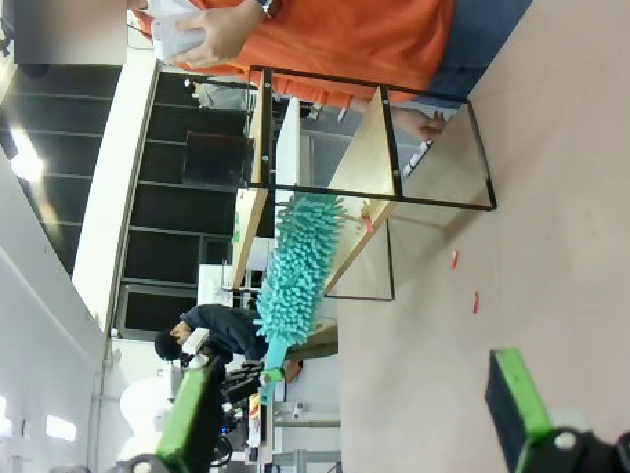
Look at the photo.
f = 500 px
Going straight from the surface at x=61, y=407 to the surface at x=466, y=234 covers 4328 millimeters.
distance from the surface at x=377, y=154 to the surface at x=488, y=97 is roughly 198 millimeters
Of the surface at x=61, y=407 and the surface at x=221, y=125, nearest the camera position is the surface at x=61, y=407.
The surface at x=488, y=97 sits 713 millimeters from the camera.
From the surface at x=301, y=472 to the surface at x=221, y=125 it is 4881 millimeters.
The image puts the surface at x=550, y=466 at a depth of 89 millimeters.
The surface at x=466, y=234 appears at a camera distance of 761 millimeters.
The distance from the camera to the surface at x=301, y=472 is 2221 millimeters.
